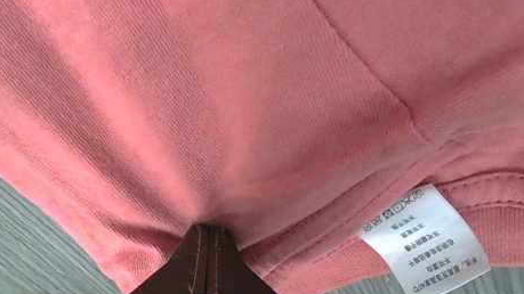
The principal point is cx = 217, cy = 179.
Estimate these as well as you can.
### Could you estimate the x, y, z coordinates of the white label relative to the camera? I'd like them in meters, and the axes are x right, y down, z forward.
(0.061, 0.017, 0.132)

